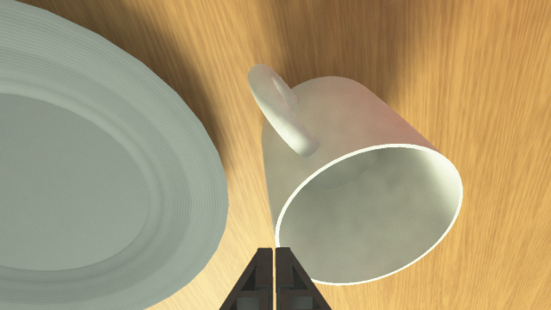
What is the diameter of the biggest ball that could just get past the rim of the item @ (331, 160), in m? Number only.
0.083
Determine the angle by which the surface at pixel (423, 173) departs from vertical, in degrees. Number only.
2
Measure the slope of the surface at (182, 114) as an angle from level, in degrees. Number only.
12
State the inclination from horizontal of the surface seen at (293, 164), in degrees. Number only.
88
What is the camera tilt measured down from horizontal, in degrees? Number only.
55
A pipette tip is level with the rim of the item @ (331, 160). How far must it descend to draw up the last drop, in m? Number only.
0.070
